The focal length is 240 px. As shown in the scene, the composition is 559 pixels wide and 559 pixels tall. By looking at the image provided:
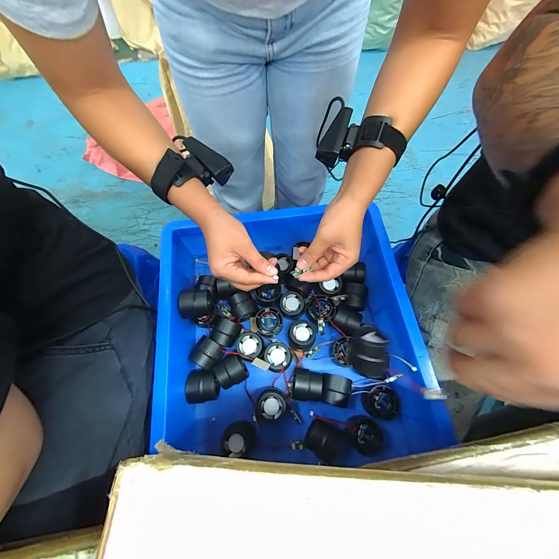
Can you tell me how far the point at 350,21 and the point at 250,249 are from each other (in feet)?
1.29

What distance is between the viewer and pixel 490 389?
0.16m

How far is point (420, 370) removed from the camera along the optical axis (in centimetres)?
35.5

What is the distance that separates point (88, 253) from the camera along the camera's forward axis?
387 mm

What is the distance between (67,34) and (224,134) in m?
0.32

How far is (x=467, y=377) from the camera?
0.568 ft

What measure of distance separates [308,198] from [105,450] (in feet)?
2.04

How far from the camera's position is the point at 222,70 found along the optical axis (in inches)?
15.55

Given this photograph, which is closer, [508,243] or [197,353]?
[508,243]

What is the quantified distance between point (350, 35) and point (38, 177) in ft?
5.51

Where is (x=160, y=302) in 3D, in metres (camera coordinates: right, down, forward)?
(-0.200, 0.038, 0.404)

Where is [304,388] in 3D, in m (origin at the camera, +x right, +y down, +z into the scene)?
(0.042, 0.184, 0.405)

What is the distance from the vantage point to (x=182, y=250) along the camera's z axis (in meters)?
0.49

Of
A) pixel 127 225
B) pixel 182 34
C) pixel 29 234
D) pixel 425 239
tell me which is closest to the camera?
pixel 29 234

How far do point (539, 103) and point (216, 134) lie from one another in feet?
1.58

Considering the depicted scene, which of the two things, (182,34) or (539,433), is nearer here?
(539,433)

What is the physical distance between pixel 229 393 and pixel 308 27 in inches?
24.10

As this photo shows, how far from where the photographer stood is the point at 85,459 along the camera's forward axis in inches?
10.93

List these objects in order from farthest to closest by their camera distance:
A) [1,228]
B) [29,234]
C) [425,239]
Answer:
1. [425,239]
2. [29,234]
3. [1,228]

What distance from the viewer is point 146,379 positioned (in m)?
0.39

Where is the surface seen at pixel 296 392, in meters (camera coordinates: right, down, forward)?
(0.028, 0.190, 0.405)

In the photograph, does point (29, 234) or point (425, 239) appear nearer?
point (29, 234)

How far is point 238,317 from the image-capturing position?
465 mm
